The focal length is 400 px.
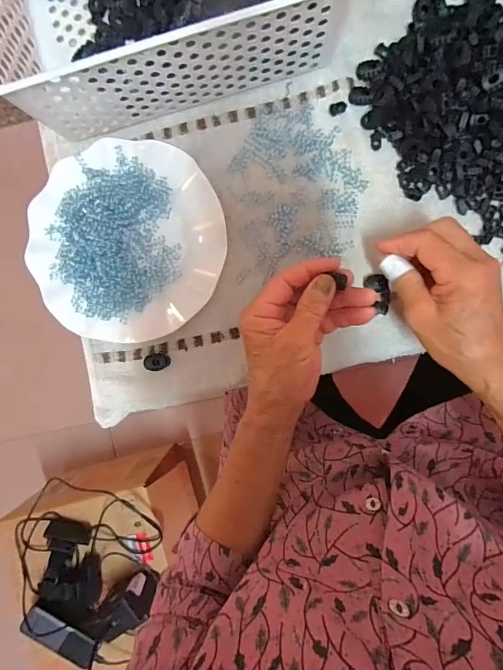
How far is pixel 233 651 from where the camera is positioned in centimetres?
25.5

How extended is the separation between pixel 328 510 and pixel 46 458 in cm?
77.1

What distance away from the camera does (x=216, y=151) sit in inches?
15.25

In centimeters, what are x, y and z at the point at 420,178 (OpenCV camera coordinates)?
(15.7, -14.5, 37.4)

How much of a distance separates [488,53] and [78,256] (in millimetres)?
388

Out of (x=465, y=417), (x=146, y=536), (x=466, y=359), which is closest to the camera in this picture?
(x=466, y=359)

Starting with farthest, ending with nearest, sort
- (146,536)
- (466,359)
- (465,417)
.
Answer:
(146,536)
(465,417)
(466,359)

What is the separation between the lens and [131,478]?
2.335 ft

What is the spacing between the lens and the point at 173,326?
14.76 inches

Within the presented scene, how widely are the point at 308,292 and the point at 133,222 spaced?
0.602ft

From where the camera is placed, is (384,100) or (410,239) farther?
(384,100)

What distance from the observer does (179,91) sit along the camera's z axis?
13.94 inches

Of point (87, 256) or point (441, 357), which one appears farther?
point (87, 256)

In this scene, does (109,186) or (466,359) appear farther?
(109,186)

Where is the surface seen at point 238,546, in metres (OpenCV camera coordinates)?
(-0.011, 0.188, 0.356)

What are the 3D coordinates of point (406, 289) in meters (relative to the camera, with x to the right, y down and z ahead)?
(0.123, -0.036, 0.322)

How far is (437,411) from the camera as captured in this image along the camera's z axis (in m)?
0.46

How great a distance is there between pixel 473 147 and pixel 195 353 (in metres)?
0.32

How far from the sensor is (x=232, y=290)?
0.39m

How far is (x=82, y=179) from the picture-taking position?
0.38 metres

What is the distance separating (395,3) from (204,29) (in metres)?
0.21

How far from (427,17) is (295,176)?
0.18m

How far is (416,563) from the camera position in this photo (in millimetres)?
289
